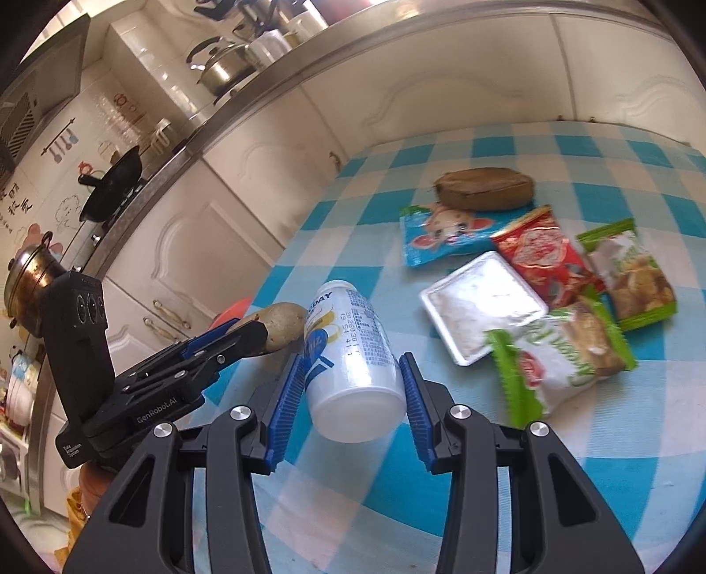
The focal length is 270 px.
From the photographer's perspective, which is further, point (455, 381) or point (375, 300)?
point (375, 300)

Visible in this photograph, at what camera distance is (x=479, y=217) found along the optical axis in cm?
19.2

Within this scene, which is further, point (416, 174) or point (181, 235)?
point (181, 235)

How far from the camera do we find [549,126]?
238 mm

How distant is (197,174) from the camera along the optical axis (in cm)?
61.2

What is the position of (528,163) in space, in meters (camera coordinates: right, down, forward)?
(0.182, -0.135, 0.220)

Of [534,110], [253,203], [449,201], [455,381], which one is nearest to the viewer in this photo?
[455,381]

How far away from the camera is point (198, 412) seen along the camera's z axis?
0.23m

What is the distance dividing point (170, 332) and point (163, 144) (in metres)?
0.75

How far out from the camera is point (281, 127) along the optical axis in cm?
45.0

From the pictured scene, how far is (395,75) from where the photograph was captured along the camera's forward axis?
295 mm

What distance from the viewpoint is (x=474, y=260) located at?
0.18m

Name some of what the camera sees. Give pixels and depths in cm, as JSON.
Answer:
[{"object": "white plastic bottle", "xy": [353, 349], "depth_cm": 10.4}, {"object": "potato", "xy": [285, 325], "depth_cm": 19.1}, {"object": "red wrapper", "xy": [543, 256], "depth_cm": 14.1}, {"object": "brown round block", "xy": [483, 188], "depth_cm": 18.3}, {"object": "blue wrapper", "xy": [441, 234], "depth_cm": 20.2}, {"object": "white tray", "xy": [481, 305], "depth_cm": 15.4}]

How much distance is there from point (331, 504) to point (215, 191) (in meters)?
0.78

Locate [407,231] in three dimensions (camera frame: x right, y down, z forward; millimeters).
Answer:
(45, -53, 227)

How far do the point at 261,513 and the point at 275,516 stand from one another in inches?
0.52

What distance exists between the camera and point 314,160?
50.4 centimetres

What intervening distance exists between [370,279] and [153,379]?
17.8cm
